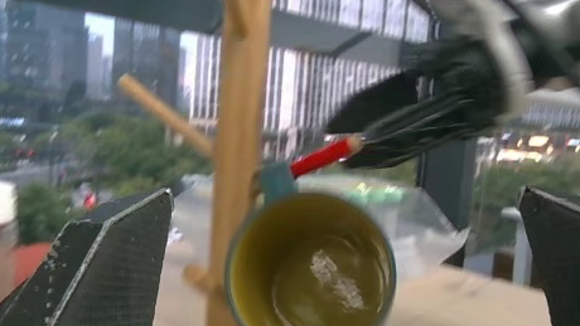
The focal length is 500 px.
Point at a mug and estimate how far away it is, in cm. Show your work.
Position in the image: (312, 273)
Edge pixels: (229, 256), (393, 297)
Size in the image = √((393 - 229)² + (297 - 256)²) = 169 px
Real size ≈ 8.2 cm
Depth = focal length · real size / size in the image = 500 · 8.2 / 169 = 24.3 cm
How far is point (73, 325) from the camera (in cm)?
6.1
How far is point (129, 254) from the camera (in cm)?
7.8
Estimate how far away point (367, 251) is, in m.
0.255
